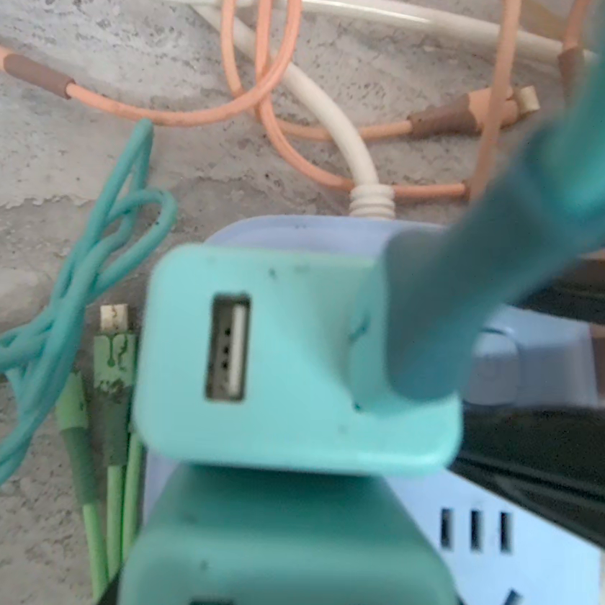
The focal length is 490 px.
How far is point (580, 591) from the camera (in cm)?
10.1
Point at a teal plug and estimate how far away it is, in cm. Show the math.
Position in the image: (284, 577)
Edge pixels: (121, 580), (451, 580)
Size in the image = 451 − 121 = 330 px
Actual size ≈ 3.8 cm
Depth = focal length × actual size ÷ size in the image = 490 × 3.8 ÷ 330 = 5.6 cm
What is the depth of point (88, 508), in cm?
12.7
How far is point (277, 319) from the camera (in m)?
0.060
